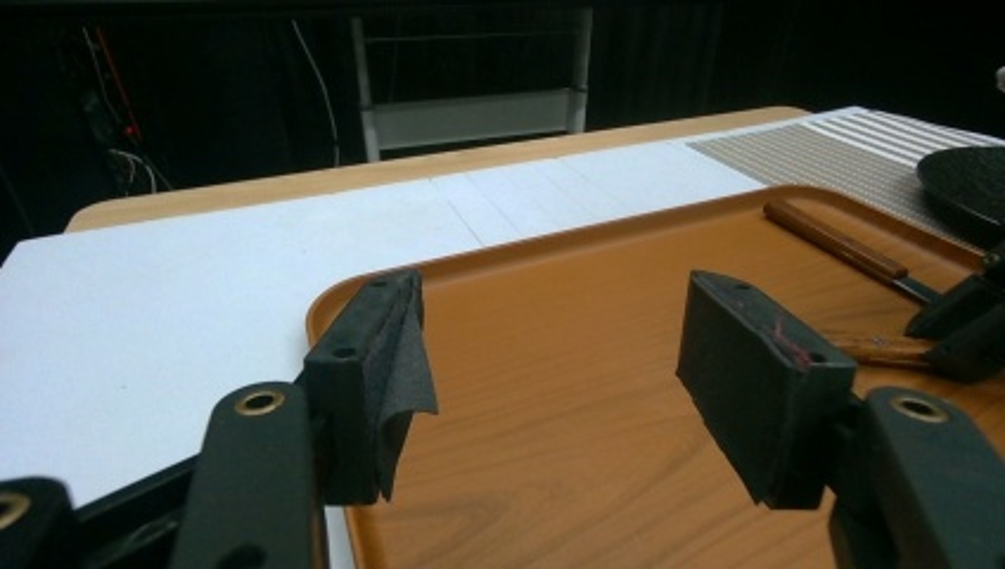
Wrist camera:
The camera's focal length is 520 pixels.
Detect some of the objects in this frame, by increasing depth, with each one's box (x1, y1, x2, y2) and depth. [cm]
brown wooden tray: [346, 187, 1005, 569]; 20.8 cm
striped placemat: [690, 109, 1005, 242]; 46.9 cm

